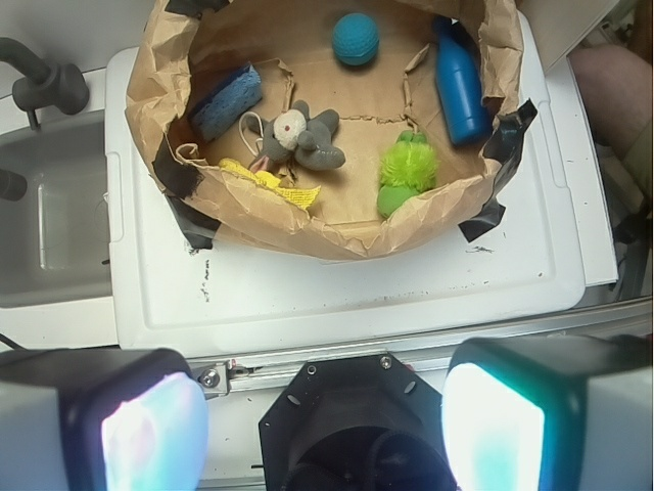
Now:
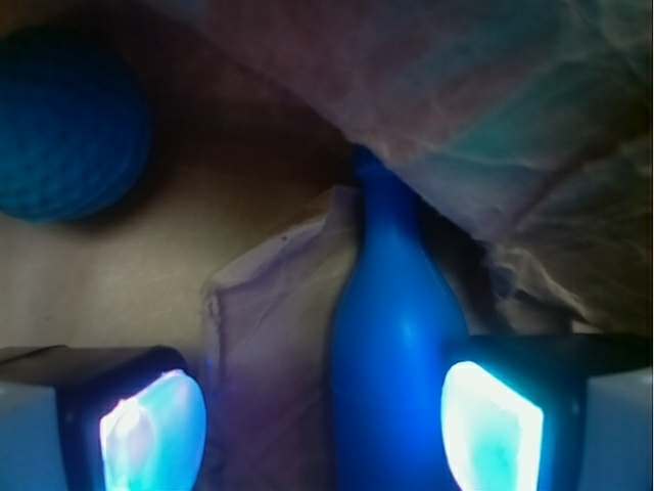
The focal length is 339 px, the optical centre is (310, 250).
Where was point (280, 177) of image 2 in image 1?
[412, 48]
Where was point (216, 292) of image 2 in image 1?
[402, 80]
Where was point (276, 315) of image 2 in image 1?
[421, 84]
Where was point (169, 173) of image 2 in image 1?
[380, 54]
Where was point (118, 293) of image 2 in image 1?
[375, 87]
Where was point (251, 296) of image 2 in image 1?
[413, 80]
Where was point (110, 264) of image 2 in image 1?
[371, 80]
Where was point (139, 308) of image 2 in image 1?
[382, 89]
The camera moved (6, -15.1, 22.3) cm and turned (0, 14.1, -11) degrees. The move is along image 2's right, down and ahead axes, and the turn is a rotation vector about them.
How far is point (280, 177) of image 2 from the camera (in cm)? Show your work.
Match in image 1: (412, 48)
Lens distortion: too large to triangulate
Depth: about 9.7 cm
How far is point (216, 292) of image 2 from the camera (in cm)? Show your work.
Match in image 1: (402, 80)
Lens distortion: small
With the camera's turn undone = (402, 80) rotated by (0, -14.1, 11) degrees = (346, 100)
Shift in y = 100 - 292 = -192 px
Pixels from centre = 100 - 250 = -150 px
Depth = (focal length * move down - pixels from centre * move ahead) / shift = (339 * (-15.1) - (-150) * 22.3) / (-192) = (-5118.9 - (-3345)) / (-192) = -1773.9 / (-192) = 9.2 cm
